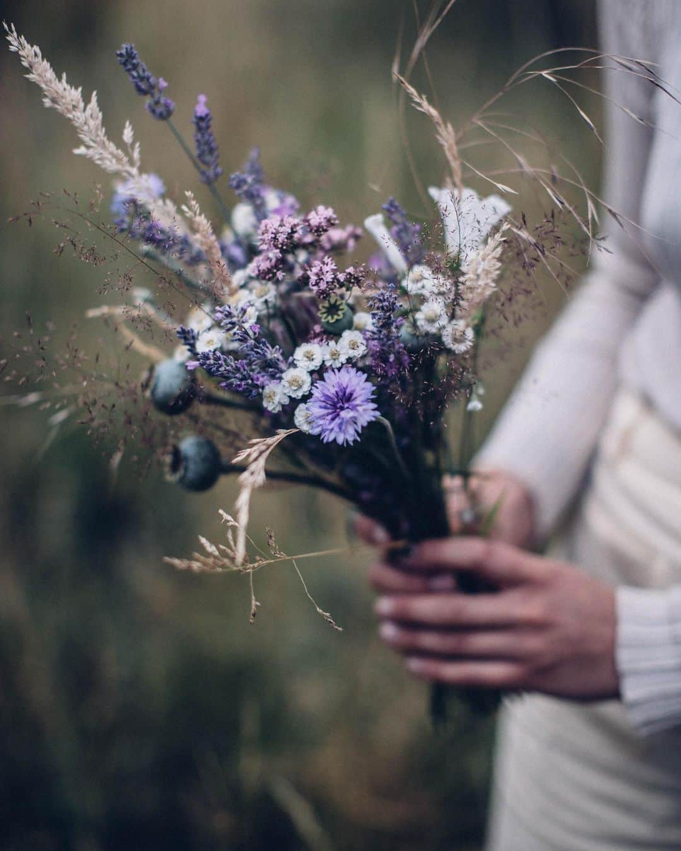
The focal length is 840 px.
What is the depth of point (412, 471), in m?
0.507
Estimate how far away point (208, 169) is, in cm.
42.9
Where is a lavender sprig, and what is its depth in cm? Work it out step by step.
Pixel: (386, 336)
Edges: (383, 287), (389, 384)
Apparent span = √((389 − 383)² + (384 − 287)²) = 97 px
Physical span ≈ 4.4 cm
Distance from the camera = focal length × physical span / apparent span = 840 × 4.4 / 97 = 38.1 cm
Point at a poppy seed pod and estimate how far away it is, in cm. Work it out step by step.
Pixel: (172, 387)
Edges: (169, 358), (174, 413)
Apparent span = √((174 − 169)² + (413 − 358)²) = 55 px
Physical span ≈ 2.8 cm
Distance from the camera = focal length × physical span / apparent span = 840 × 2.8 / 55 = 42.8 cm
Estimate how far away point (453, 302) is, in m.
0.375
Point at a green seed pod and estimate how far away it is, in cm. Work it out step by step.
Pixel: (194, 463)
Edges: (179, 484), (211, 440)
Apparent span = √((211 − 179)² + (484 − 440)²) = 54 px
Physical span ≈ 3.0 cm
Distance from the camera = focal length × physical span / apparent span = 840 × 3.0 / 54 = 46.7 cm
